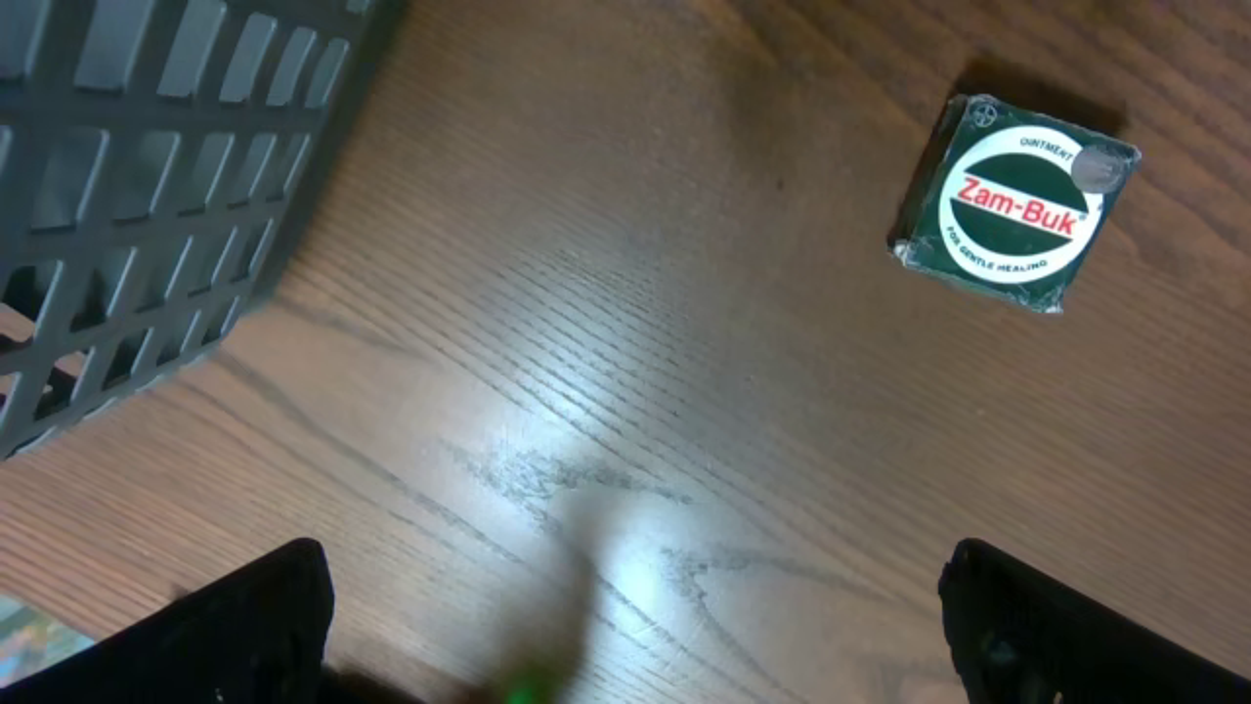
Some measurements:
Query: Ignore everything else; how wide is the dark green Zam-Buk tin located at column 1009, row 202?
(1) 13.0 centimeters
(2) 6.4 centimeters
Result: 2
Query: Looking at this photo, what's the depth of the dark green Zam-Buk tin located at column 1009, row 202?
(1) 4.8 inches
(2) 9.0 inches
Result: 2
